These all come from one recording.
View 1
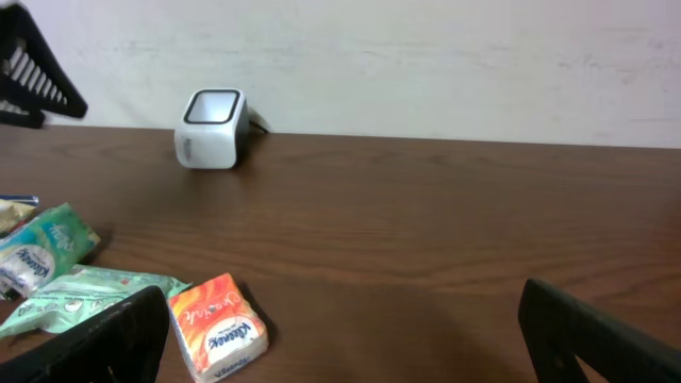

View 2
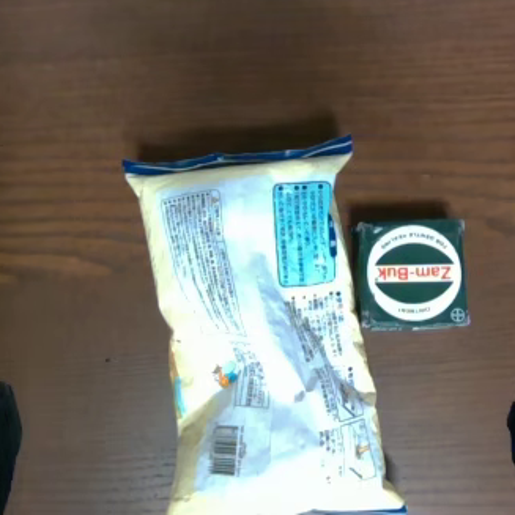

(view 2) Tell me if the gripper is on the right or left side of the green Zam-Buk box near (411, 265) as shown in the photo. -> left
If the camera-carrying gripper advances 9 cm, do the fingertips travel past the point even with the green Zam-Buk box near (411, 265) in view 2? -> no
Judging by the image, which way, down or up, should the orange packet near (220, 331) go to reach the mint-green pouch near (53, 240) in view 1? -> up
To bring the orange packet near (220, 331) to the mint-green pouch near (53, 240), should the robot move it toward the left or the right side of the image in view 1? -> left
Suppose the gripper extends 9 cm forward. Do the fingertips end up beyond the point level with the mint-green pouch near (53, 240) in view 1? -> no
